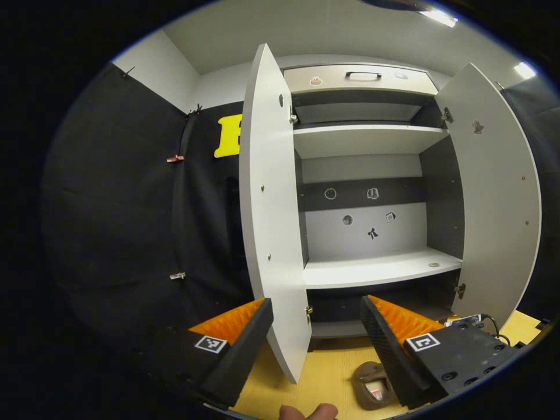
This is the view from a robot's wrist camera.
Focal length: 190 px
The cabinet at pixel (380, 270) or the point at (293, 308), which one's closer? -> The point at (293, 308).
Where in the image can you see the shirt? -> Shirt not visible.
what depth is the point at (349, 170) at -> 684 mm.
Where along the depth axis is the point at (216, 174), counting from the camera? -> 1009 mm.
